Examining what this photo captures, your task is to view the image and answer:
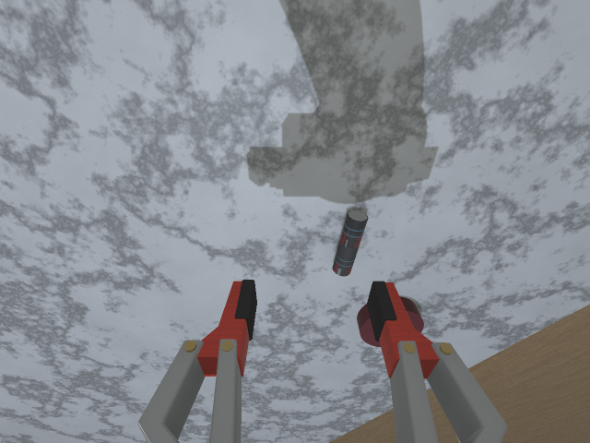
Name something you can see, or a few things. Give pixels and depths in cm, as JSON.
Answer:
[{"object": "battery", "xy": [349, 242], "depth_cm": 23.9}]

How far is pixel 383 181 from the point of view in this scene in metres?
0.226

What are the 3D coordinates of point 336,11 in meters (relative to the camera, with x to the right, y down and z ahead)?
(0.024, -0.123, 0.162)

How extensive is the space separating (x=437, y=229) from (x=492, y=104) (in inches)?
4.29

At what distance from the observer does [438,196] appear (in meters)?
0.235

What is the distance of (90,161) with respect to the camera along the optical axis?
0.213 m

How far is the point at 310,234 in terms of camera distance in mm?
257

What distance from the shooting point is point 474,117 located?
0.197 m

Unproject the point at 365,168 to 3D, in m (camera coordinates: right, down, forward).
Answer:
(0.056, -0.042, 0.219)

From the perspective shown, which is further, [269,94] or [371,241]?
[371,241]

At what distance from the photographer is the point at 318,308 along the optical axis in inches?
12.58

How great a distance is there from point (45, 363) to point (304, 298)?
379 millimetres

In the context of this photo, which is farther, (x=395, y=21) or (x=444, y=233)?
(x=444, y=233)

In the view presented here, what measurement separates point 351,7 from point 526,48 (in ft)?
0.377

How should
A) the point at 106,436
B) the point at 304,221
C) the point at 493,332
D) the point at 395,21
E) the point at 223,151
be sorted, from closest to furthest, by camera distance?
1. the point at 395,21
2. the point at 223,151
3. the point at 304,221
4. the point at 493,332
5. the point at 106,436

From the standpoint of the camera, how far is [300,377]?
1.355 feet

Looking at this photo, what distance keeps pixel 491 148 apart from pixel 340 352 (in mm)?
298

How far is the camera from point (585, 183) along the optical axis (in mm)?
229
